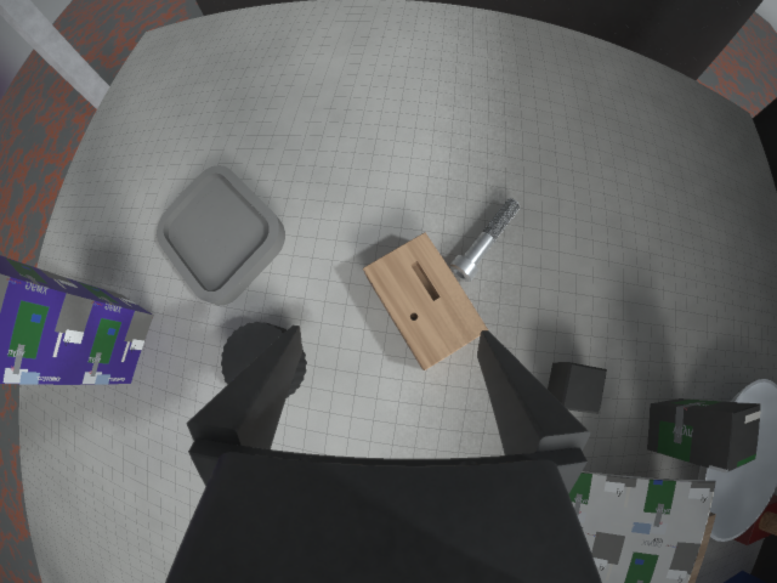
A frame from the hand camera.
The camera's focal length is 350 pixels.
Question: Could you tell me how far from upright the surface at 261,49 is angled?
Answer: 90°

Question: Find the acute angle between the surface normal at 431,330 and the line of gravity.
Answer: 0°

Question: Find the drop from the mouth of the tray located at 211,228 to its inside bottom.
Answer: 0.8 centimetres

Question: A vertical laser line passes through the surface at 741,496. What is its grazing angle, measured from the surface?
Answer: 54°

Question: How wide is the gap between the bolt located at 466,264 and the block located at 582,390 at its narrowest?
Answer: 8.5 centimetres

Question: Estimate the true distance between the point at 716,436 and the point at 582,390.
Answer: 10.6 centimetres

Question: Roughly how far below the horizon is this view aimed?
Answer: 79°

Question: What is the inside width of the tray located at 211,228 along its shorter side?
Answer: 7.1 centimetres

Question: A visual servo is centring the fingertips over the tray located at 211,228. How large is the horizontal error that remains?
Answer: 16.8 centimetres

